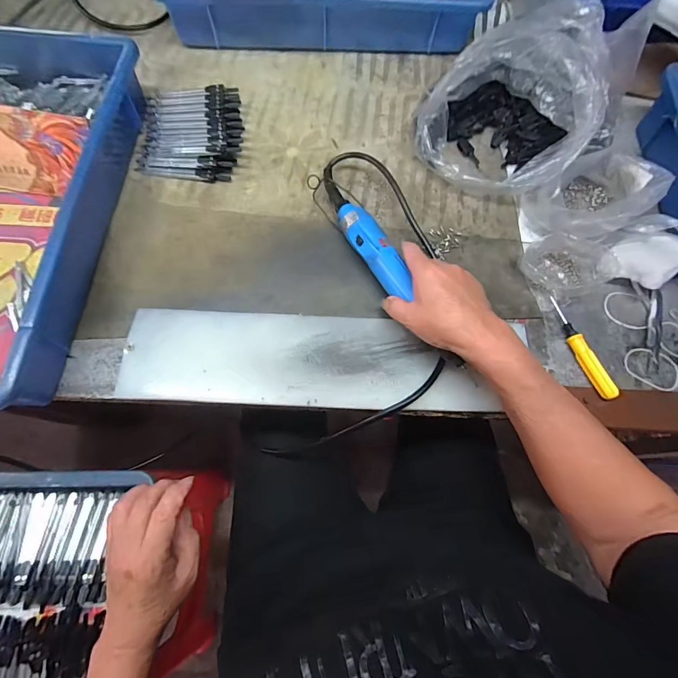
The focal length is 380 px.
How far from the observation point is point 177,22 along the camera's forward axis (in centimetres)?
48.8

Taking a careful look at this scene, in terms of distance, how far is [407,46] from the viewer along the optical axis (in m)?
0.529

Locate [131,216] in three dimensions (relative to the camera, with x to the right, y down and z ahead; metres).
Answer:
(-0.240, -0.141, 0.436)

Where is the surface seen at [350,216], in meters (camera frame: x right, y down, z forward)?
(0.012, -0.134, 0.414)

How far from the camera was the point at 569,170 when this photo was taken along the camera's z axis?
44.7 centimetres

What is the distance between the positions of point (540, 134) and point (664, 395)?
0.331m

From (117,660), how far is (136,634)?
0.020 meters

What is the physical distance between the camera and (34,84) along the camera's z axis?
1.557 ft

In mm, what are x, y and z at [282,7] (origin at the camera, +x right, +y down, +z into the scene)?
(-73, -421, 479)

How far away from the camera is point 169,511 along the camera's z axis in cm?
31.0

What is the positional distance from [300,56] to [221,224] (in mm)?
300

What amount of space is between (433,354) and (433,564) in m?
0.217

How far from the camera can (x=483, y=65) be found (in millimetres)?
454

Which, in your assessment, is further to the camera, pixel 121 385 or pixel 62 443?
pixel 62 443

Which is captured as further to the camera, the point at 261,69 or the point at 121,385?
the point at 261,69

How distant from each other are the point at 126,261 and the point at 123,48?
0.786ft

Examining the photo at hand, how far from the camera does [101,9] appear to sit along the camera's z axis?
1.737 feet

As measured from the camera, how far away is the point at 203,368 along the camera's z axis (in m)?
0.372

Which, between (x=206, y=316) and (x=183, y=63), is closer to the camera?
(x=206, y=316)

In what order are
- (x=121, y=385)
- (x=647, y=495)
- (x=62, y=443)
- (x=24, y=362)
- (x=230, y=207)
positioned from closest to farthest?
(x=647, y=495) < (x=24, y=362) < (x=121, y=385) < (x=230, y=207) < (x=62, y=443)

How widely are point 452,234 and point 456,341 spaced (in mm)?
184

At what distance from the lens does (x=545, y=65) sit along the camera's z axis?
42.6 centimetres

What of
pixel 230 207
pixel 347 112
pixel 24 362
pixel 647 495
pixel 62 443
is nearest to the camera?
pixel 647 495
